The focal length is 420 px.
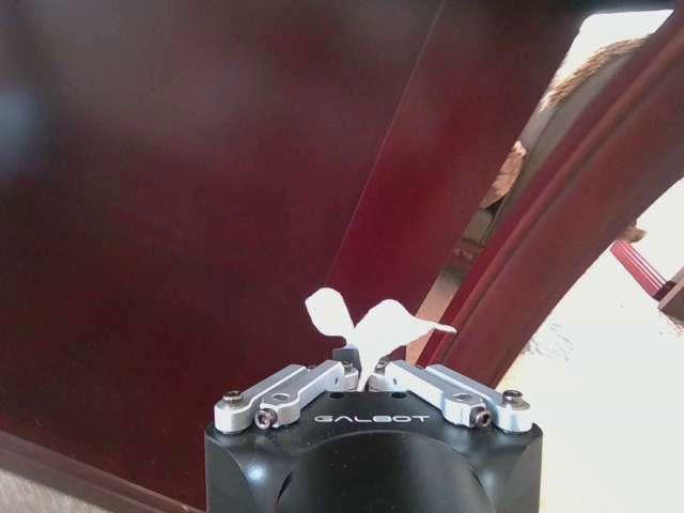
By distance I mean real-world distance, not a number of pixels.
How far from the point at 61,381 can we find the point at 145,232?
33.0 cm

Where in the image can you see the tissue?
(369, 320)

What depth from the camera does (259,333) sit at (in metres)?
0.712

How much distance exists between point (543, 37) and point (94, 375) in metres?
0.745

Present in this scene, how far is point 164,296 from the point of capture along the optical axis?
704mm

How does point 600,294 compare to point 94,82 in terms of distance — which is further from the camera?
point 600,294

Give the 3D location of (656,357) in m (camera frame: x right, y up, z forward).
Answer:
(1.044, -0.321, 1.348)

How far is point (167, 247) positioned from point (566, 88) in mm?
881

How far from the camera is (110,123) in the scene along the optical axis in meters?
0.712

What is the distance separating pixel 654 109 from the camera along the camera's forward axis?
24.5 cm

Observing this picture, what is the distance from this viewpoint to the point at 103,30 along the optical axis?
25.49 inches

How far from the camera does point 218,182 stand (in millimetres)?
731

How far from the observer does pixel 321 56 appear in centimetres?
61.1

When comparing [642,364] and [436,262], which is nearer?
[436,262]

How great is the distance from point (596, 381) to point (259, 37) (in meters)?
1.163

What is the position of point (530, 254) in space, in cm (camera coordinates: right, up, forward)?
(15.1, 0.4, 32.4)

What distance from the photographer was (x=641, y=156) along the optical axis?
0.263 meters

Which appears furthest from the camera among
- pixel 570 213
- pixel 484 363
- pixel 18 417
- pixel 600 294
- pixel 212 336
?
pixel 600 294
